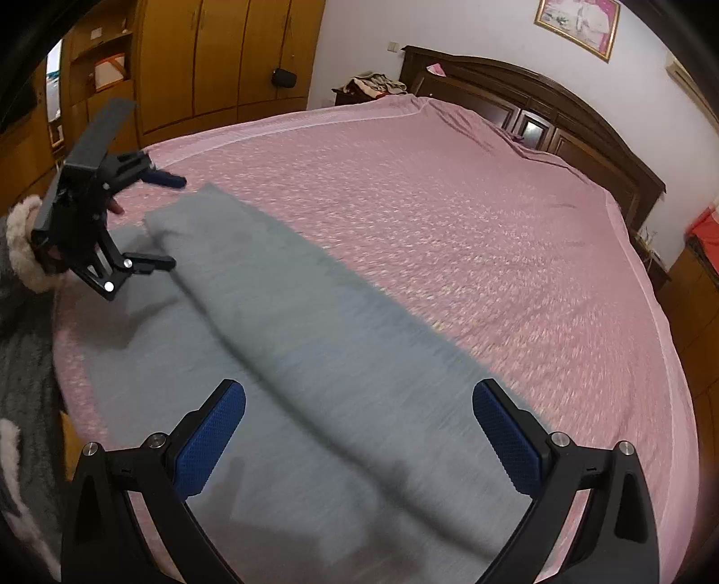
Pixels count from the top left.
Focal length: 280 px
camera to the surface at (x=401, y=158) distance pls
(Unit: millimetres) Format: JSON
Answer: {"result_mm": 660}
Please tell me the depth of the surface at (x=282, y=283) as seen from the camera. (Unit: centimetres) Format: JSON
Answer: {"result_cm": 28.8}
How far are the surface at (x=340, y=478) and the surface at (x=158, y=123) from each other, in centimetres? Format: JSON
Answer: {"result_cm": 249.9}
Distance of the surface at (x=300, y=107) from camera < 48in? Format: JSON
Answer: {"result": false}
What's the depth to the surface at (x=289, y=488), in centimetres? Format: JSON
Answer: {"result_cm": 17.0}
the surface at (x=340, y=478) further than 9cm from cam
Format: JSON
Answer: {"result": true}
